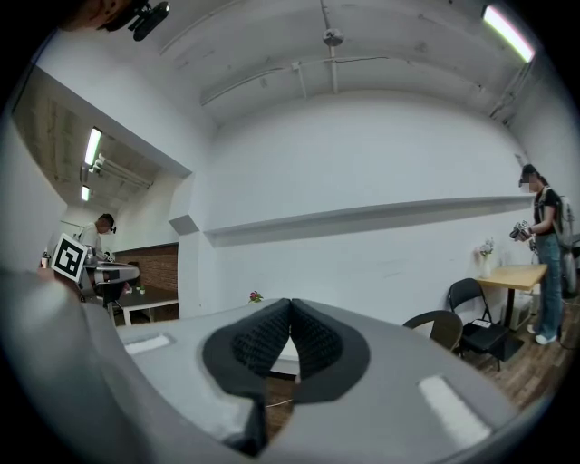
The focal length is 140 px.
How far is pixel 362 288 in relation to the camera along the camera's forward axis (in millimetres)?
966

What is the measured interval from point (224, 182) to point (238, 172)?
0.641 ft

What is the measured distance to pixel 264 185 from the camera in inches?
46.79

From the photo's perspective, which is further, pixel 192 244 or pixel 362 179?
pixel 192 244

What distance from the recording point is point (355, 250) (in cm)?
104.0

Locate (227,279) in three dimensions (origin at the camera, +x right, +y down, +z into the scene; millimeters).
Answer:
(-648, 489, 1284)

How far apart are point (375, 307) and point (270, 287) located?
89.5 centimetres

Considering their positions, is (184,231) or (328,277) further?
(184,231)

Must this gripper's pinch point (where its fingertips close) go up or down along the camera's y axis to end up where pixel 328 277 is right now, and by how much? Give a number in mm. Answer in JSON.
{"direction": "down", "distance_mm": 319}

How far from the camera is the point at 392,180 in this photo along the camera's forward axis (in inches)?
35.50

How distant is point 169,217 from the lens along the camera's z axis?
1256 millimetres

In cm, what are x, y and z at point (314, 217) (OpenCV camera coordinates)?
(19.4, -12.2, 111.4)

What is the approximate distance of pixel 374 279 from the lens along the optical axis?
95.3 centimetres

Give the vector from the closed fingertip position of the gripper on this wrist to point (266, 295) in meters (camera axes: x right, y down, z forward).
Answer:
(-0.212, 0.520, 1.040)

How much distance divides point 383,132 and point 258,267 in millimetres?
1769

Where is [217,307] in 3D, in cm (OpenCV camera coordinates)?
(-78.5, 81.3, 125.2)

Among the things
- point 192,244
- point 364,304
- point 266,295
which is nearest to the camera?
point 364,304

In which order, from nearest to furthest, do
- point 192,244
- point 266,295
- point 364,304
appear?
1. point 364,304
2. point 266,295
3. point 192,244

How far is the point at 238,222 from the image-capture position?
46.26 inches

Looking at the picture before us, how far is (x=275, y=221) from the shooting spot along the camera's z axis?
116.1 cm

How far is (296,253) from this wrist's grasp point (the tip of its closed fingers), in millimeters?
1065

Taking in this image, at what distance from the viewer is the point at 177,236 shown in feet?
4.82

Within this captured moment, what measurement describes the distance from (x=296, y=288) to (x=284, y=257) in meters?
0.28

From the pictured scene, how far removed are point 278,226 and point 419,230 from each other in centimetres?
125.9

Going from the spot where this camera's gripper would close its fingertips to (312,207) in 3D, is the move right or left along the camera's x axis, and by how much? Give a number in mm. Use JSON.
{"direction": "right", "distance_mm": 166}

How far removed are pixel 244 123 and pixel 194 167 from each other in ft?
2.94

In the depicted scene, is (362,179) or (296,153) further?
(296,153)
